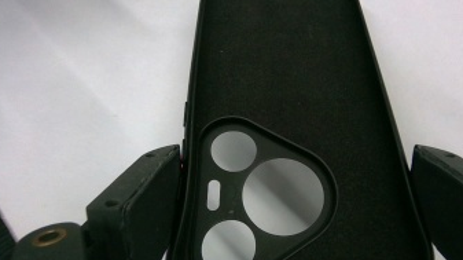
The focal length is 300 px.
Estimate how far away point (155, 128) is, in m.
0.154
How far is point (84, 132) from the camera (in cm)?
15.2
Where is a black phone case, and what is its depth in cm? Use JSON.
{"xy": [287, 85], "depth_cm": 11.8}
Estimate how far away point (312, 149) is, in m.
0.101
